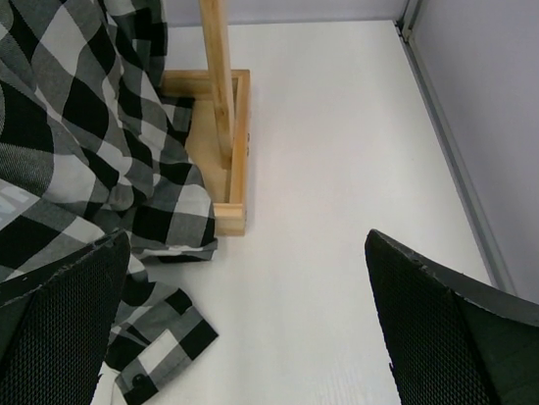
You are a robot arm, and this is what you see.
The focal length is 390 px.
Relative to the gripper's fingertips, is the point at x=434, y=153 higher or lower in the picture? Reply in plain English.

In the picture, the point at x=434, y=153 appears higher than the gripper's fingertips.

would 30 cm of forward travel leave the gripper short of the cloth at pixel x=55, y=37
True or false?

False.

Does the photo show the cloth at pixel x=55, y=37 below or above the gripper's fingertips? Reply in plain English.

In the photo, the cloth at pixel x=55, y=37 is above the gripper's fingertips.

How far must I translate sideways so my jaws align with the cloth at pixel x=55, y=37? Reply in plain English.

To be in line with the cloth at pixel x=55, y=37, the fingertips should slide 15 cm left.

